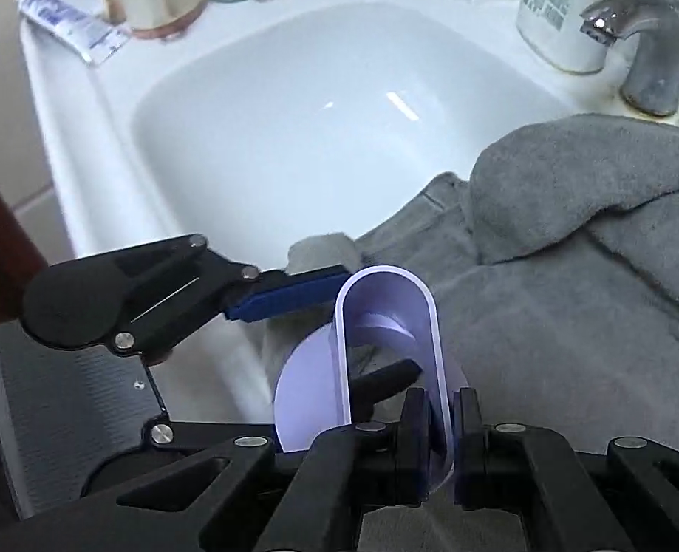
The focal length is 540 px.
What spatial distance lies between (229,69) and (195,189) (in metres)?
0.119

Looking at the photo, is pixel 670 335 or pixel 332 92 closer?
pixel 670 335

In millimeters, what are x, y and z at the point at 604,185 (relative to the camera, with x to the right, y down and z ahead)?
(168, -60, 318)

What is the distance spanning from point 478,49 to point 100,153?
1.006ft

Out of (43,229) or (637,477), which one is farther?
(43,229)

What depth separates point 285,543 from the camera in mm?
62

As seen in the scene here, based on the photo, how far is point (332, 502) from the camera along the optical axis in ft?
0.235

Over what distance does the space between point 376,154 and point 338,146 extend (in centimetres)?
3.5

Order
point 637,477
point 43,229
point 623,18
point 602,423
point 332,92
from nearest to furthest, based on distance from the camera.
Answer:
1. point 637,477
2. point 623,18
3. point 602,423
4. point 332,92
5. point 43,229

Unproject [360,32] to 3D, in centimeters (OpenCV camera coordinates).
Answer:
(1.4, -23.0, 48.1)

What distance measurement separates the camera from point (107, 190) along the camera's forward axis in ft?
1.108

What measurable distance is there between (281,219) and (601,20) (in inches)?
11.75

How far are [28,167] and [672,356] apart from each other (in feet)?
2.377

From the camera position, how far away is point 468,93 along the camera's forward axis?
0.439 m

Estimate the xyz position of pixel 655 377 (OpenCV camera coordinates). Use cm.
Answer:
(22.2, 7.3, 33.6)

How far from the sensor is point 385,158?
0.494 metres

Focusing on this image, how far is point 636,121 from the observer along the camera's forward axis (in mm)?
316

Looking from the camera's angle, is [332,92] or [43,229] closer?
[332,92]

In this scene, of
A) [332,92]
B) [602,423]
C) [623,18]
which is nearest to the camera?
[623,18]

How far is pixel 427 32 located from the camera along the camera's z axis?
45.3 cm

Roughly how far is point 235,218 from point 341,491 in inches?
15.36

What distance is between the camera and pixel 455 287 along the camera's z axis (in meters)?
0.414

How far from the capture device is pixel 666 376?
0.332 metres
